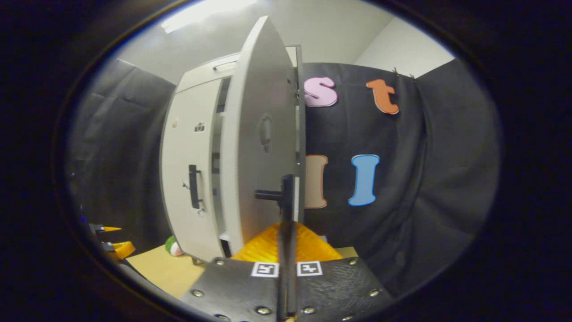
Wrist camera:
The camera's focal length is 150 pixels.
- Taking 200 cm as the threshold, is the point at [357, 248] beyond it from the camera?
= No
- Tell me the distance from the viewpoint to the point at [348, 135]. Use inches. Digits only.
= 25.8
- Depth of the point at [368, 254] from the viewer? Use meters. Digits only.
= 0.666
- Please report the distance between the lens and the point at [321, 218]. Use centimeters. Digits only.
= 68.3
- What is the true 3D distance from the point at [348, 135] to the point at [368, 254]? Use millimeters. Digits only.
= 889
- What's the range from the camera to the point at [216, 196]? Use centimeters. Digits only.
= 38.6
